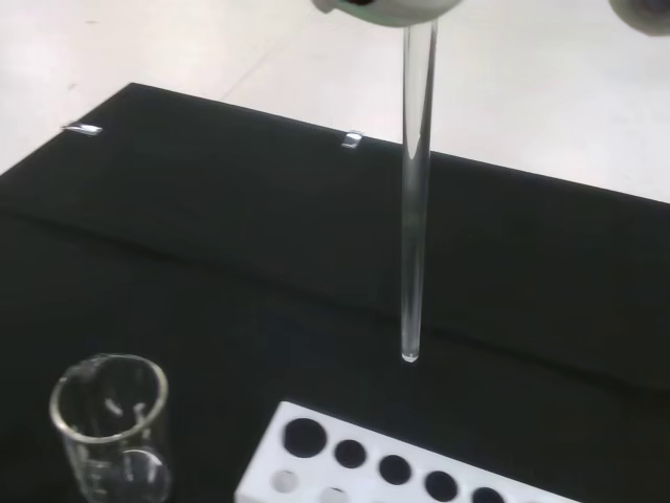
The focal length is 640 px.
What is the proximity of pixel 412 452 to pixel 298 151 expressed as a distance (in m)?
0.510

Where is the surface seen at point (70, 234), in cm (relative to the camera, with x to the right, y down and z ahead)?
(-27.7, -1.9, 66.7)

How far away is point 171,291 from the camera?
61.3 centimetres

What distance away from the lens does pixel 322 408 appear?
52.5 cm

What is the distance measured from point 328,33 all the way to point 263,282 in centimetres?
263.9

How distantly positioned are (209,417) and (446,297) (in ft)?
0.868

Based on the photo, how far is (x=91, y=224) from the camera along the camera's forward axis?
2.232 feet

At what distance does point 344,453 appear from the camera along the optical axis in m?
0.407

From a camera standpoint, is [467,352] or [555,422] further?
[467,352]

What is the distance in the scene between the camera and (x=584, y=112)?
165.6 cm

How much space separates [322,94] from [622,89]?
1140 mm

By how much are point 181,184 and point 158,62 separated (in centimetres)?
209.4

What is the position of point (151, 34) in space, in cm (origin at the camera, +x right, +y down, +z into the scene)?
(-82.8, -96.9, 286.0)

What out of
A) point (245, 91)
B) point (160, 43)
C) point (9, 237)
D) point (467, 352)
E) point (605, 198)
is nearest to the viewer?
point (467, 352)

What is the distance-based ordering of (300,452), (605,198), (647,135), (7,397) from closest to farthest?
1. (300,452)
2. (7,397)
3. (605,198)
4. (647,135)

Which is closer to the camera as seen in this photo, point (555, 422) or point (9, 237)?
point (555, 422)

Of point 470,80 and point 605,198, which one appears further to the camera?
point 470,80

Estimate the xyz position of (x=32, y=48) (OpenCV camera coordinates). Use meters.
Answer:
(-1.252, -0.837, 2.651)

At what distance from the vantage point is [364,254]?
685 mm

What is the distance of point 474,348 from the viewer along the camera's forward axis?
592 millimetres

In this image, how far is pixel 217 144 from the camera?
2.735 ft

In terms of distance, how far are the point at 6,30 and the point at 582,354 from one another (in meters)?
2.918

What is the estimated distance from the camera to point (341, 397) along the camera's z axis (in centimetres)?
53.4
